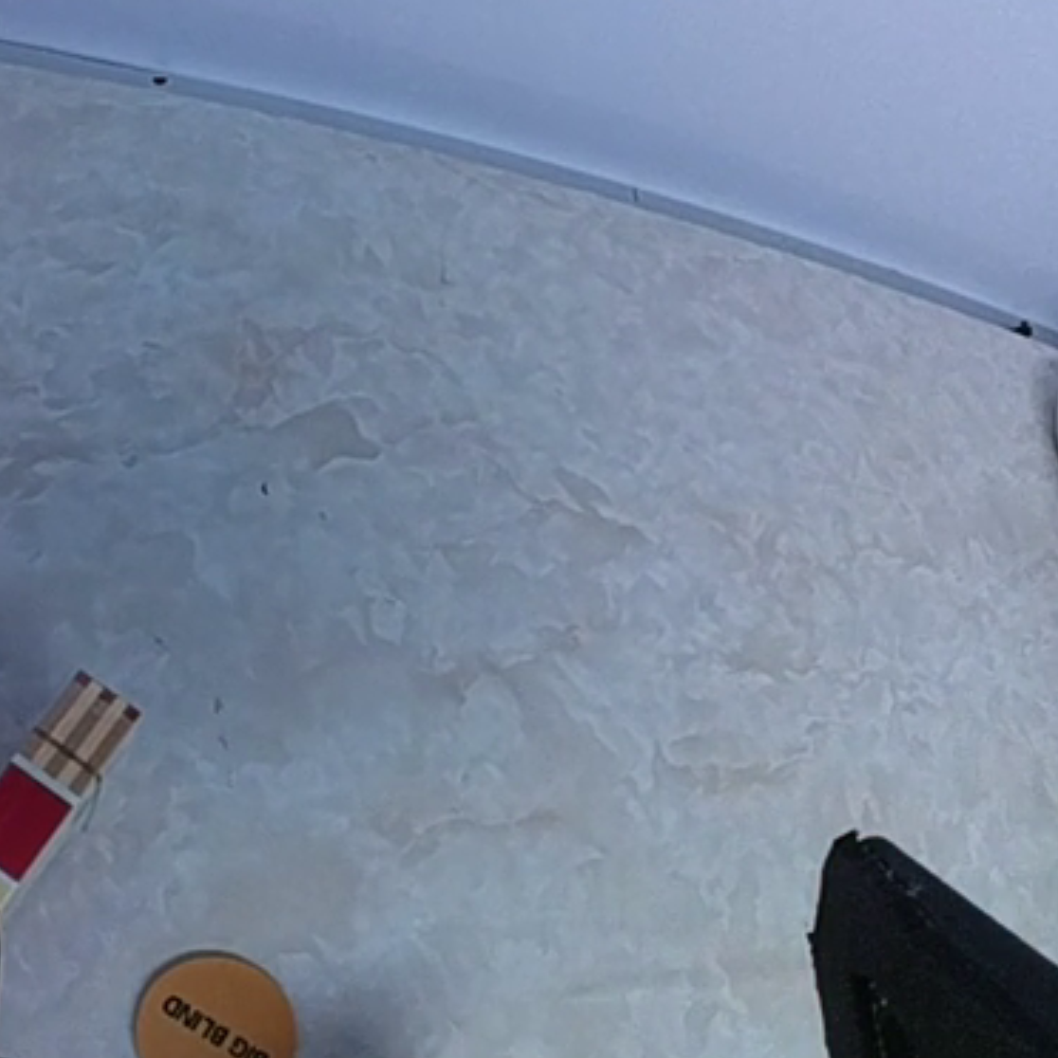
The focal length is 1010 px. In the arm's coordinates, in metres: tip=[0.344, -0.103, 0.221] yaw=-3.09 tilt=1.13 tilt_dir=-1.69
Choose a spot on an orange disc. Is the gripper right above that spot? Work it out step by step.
Orange disc: pixel (217, 1022)
Where the gripper would land: (152, 1011)
Error right in the picture ~ 0.019 m
Error up in the picture ~ -0.002 m
Picture right, in the arm's axes = (cos(yaw), sin(yaw)) = (cos(-3.09), sin(-3.09)) = (-0.999, -0.052)
Picture up, in the arm's axes = (-sin(yaw), cos(yaw)) = (0.052, -0.999)
Move = error right * picture right + error up * picture up = 0.019 * (-0.999, -0.052) + (-0.002) * (0.052, -0.999) = (-0.019, 0.001) m
Target = tip + move = (0.344, -0.103) + (-0.019, 0.001) = (0.325, -0.102) m
Length of the move = sqrt((-0.019)**2 + 0.001**2) = 0.019 m
Lined up (within 0.02 m)? 0.019 < 0.02, so yes
